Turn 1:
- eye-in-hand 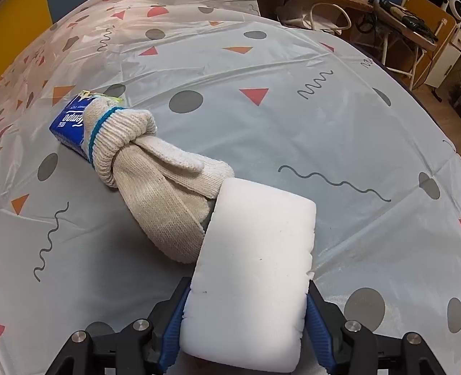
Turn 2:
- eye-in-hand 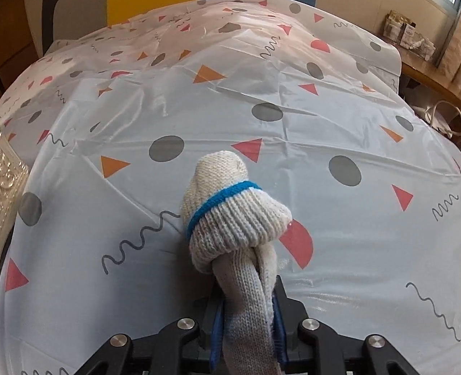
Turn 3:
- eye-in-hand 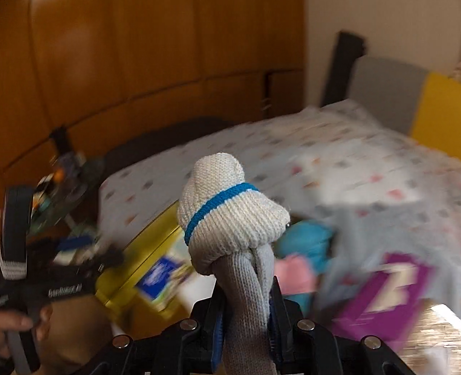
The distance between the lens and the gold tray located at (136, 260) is 332 mm.
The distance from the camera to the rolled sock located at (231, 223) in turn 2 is 91 mm.
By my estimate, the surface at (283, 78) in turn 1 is 206 mm from the camera.
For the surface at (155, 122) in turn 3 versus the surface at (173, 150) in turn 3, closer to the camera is the surface at (173, 150) in turn 3.
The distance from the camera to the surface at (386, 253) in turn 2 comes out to 126 mm.
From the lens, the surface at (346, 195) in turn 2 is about 156 mm away.
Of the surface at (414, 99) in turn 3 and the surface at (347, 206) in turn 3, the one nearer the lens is the surface at (347, 206) in turn 3.
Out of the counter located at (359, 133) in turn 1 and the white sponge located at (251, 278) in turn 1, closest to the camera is the white sponge.
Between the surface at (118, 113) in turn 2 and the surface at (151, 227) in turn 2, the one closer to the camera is the surface at (151, 227) in turn 2.
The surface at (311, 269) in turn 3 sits 255 mm from the camera.
